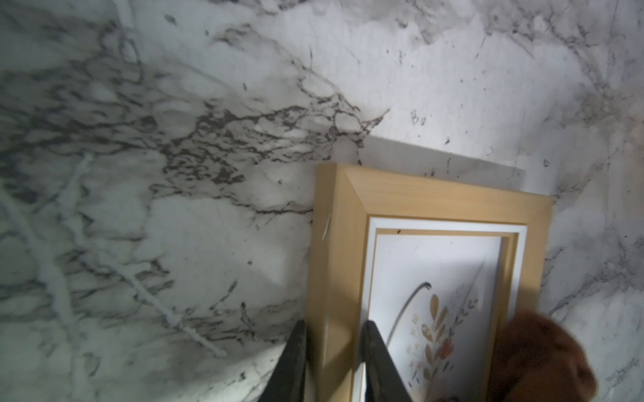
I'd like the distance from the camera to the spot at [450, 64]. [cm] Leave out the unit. 10.4
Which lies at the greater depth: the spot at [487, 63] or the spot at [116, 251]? spot at [487, 63]
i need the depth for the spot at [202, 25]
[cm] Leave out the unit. 6.7
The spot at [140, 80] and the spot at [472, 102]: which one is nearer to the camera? spot at [140, 80]
